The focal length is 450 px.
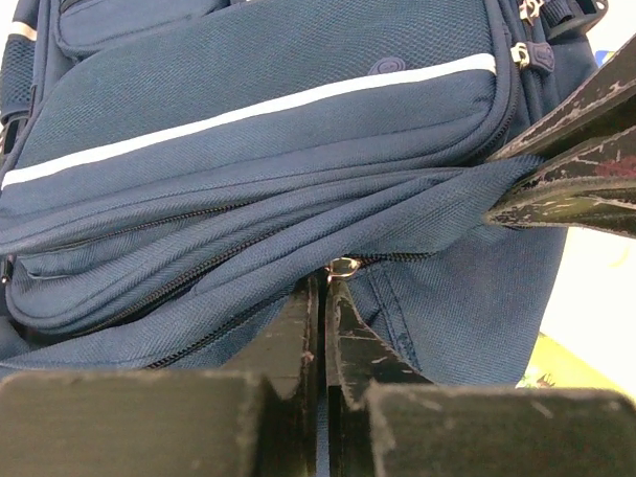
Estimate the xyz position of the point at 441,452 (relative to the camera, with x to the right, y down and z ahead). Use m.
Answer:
(0.009, 0.015, 0.031)

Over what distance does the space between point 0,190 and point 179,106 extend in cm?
8.0

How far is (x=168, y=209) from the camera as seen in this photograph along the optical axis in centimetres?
15.3

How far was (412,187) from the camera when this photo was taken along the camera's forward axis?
134 mm

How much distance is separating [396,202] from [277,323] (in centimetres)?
5.4

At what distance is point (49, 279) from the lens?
6.66 inches

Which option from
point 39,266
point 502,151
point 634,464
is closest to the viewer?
point 634,464

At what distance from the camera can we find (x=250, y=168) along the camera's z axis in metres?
0.156

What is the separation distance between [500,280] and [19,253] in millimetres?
179

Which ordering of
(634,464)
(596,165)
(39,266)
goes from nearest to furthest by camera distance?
1. (634,464)
2. (596,165)
3. (39,266)

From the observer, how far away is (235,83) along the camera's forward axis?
0.177 metres

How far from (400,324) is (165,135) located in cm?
11.0

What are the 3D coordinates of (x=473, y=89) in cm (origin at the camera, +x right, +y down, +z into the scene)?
(5.1, -4.9, 14.7)

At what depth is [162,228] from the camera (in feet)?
0.523

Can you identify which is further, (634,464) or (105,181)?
(105,181)

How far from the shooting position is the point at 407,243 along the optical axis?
0.456ft

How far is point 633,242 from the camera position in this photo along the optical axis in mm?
283

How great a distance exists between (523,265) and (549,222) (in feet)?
0.099

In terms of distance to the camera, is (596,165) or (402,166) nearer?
(596,165)

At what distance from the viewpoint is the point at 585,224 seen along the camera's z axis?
13.7 cm

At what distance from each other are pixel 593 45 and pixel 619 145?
254mm

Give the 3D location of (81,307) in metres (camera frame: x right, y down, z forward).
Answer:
(-0.082, 0.024, 0.156)
